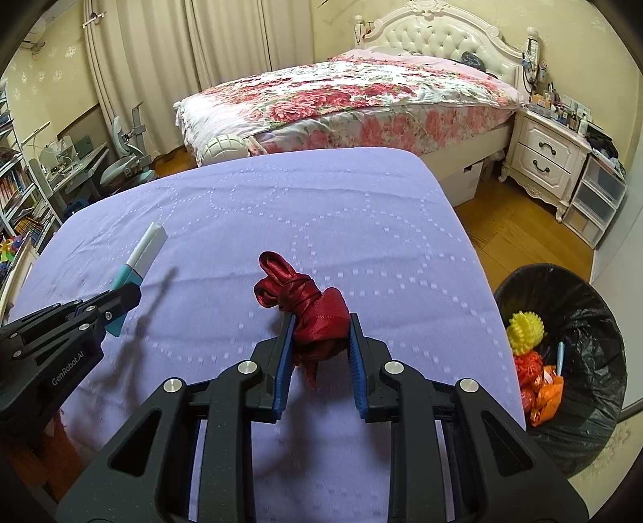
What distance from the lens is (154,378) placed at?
4.80 inches

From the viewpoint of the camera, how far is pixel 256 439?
3.92 inches

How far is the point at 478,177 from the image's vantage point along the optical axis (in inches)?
43.47

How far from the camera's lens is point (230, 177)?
0.915ft

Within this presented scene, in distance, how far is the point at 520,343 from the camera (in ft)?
0.706

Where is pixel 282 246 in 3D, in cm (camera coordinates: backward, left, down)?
(-18.9, 3.1, -1.0)

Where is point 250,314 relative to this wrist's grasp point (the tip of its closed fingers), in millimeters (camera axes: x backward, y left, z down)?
(-23, 47, -2)

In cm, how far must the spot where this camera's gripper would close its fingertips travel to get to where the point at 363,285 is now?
4.2

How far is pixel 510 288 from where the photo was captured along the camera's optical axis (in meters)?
0.225

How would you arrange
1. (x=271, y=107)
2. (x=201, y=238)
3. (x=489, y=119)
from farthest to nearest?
(x=489, y=119) → (x=271, y=107) → (x=201, y=238)

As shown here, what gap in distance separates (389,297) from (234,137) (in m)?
0.385

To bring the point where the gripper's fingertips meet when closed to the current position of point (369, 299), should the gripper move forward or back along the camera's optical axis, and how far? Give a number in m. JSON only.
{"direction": "forward", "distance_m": 0.019}

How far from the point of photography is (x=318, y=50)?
2.242 metres

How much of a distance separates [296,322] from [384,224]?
0.378 ft

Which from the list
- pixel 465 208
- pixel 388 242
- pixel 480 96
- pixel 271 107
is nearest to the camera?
pixel 388 242

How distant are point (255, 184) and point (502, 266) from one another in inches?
42.39

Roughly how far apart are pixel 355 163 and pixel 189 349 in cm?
24.6

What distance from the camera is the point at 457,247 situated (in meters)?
0.167

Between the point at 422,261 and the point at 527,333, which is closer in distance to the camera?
the point at 422,261

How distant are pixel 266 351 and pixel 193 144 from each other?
0.585m

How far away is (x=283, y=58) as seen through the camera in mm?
2111

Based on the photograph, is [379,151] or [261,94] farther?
[261,94]

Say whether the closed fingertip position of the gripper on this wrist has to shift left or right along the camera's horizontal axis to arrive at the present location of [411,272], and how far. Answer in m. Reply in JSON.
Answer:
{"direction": "right", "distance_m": 0.058}

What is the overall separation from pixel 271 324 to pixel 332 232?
86 millimetres

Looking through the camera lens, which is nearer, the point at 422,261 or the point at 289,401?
the point at 289,401

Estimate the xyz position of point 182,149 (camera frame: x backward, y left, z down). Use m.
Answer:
(-2.241, 1.558, -1.226)

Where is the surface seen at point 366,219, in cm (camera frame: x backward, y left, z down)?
(-19.8, -3.6, -3.3)
